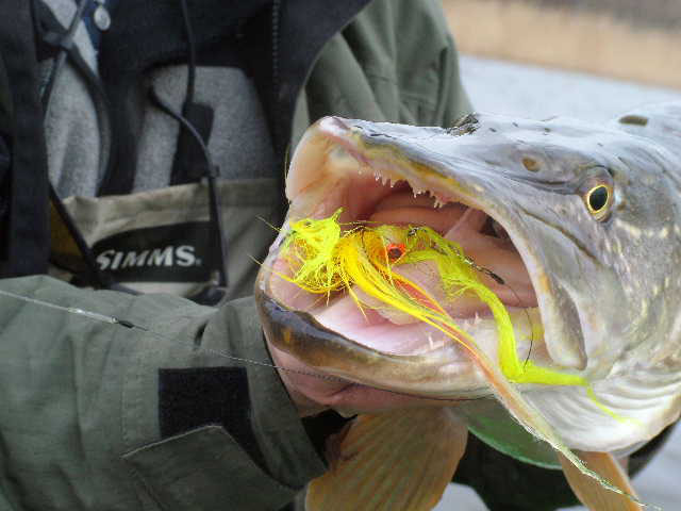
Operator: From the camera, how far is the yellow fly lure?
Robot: Approx. 59 centimetres
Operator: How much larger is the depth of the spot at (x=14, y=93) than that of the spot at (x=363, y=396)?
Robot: Approx. 16 centimetres
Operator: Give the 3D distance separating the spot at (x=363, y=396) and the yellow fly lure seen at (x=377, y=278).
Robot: Approx. 11 centimetres
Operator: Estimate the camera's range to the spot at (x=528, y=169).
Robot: Approx. 63 centimetres
